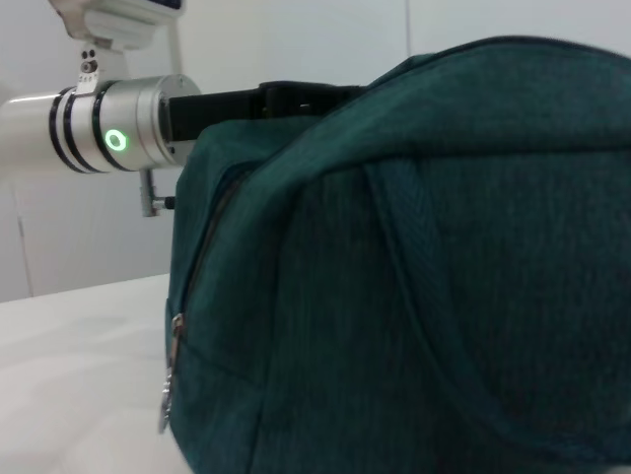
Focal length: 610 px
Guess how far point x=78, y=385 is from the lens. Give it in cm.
It's roughly 48.2 cm from the lens.
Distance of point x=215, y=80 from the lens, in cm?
Approximately 120.1 cm.
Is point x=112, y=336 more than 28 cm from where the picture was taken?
yes
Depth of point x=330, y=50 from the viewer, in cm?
Close to 85.6 cm.
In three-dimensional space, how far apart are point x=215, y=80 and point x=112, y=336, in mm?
They're about 746 mm apart.
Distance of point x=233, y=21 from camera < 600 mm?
no
